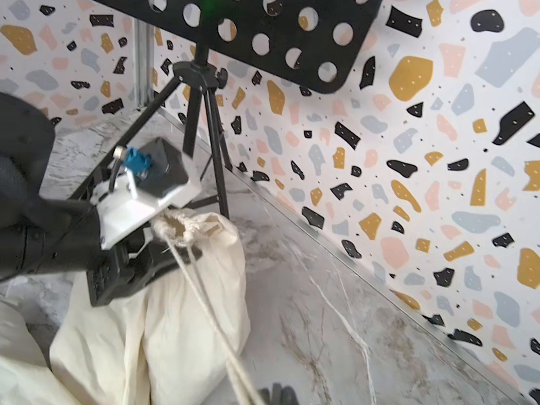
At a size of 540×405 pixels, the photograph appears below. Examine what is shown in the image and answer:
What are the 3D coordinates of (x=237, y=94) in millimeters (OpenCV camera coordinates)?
(-70, -212, 741)

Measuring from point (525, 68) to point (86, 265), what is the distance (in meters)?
0.54

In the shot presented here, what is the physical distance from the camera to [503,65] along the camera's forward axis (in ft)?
1.48

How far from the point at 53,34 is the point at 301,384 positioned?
74.6cm

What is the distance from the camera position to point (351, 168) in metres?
0.64

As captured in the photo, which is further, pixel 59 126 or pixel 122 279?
pixel 59 126

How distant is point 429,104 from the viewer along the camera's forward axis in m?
0.52

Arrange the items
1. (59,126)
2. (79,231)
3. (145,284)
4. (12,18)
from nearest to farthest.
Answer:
(79,231) < (145,284) < (12,18) < (59,126)

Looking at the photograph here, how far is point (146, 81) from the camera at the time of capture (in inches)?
34.62

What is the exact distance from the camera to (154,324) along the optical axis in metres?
0.39

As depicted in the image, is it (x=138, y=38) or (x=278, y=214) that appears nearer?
(x=278, y=214)

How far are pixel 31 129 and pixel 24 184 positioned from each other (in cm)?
3.1

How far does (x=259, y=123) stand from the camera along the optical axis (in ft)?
2.41

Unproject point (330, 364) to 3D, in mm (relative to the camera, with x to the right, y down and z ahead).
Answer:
(94, 234, 531)

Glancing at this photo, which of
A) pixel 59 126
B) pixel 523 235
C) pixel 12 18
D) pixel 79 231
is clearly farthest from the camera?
pixel 59 126

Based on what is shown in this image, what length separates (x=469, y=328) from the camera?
2.049 feet

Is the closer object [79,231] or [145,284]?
[79,231]

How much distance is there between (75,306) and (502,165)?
1.960 ft

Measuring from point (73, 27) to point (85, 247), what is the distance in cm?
61.2

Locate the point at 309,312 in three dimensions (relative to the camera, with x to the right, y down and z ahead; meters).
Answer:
(0.067, 0.174, 0.584)

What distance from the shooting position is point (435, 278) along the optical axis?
627mm

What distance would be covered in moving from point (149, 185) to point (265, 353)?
13.78 inches

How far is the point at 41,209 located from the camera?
0.23 metres
